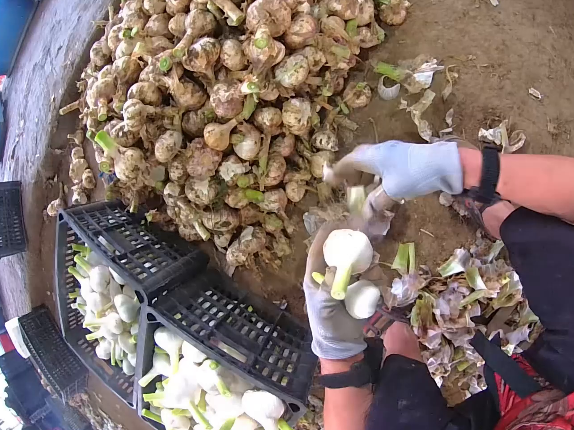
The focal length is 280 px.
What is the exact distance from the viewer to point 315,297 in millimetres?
300

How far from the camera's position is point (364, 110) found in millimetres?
465

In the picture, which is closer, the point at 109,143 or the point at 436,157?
the point at 436,157

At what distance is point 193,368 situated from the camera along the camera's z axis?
387mm

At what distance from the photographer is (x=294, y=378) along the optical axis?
394 mm

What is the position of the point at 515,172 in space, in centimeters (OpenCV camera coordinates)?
(22.4, -4.1, 20.1)

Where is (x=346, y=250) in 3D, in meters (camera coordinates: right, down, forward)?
(0.060, 0.036, 0.274)

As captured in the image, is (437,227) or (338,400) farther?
(437,227)

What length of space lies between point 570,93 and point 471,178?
1.684 ft

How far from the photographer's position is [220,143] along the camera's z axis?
0.387 meters

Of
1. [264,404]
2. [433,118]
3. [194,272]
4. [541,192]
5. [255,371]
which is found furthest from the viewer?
[194,272]

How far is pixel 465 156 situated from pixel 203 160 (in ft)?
1.174

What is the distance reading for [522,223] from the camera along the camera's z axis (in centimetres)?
23.2

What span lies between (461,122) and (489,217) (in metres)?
0.191

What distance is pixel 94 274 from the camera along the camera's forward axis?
0.454 meters

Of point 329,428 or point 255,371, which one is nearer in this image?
point 329,428

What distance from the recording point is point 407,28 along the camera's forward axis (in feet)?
1.340

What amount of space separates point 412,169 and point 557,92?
512mm

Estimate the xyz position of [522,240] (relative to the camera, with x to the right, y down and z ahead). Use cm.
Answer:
(26.7, 3.4, 23.0)

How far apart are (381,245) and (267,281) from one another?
0.245m

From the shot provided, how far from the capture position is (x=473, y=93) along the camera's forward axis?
403 mm

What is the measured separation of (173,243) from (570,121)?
37.54 inches

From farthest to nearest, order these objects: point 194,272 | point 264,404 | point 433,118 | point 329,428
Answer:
point 194,272 > point 433,118 > point 264,404 > point 329,428
